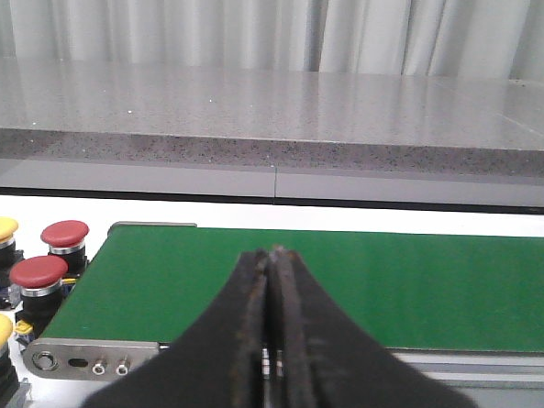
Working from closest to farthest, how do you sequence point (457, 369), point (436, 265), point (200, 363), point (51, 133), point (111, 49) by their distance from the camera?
point (200, 363)
point (457, 369)
point (436, 265)
point (51, 133)
point (111, 49)

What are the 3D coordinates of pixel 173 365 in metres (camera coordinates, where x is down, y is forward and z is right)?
(0.024, 0.068, -0.014)

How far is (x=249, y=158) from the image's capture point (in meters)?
0.596

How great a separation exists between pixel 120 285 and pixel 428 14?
0.919 m

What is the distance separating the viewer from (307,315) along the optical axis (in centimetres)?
8.5

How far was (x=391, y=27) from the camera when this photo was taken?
0.985 metres

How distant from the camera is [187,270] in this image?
356mm

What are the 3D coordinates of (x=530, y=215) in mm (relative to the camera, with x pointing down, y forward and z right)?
(15, 636, 360)

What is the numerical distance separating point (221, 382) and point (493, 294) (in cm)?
32.9

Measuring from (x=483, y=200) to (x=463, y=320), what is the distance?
1.213 feet

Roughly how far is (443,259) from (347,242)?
0.080m

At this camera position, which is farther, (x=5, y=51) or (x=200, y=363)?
(x=5, y=51)

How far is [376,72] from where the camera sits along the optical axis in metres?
1.030

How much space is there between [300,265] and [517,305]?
0.284 meters

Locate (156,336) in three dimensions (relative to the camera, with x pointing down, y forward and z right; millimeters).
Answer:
(82, 287, -72)

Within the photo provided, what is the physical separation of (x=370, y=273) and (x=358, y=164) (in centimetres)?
26.4

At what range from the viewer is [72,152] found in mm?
600

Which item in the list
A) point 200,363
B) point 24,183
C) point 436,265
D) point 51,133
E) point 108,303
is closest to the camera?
point 200,363

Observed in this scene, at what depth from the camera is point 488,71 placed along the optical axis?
105.7cm

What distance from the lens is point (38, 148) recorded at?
59.6 centimetres

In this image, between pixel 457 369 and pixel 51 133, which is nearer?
pixel 457 369

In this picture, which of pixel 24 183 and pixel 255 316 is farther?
pixel 24 183

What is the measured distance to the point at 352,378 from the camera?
0.066 metres
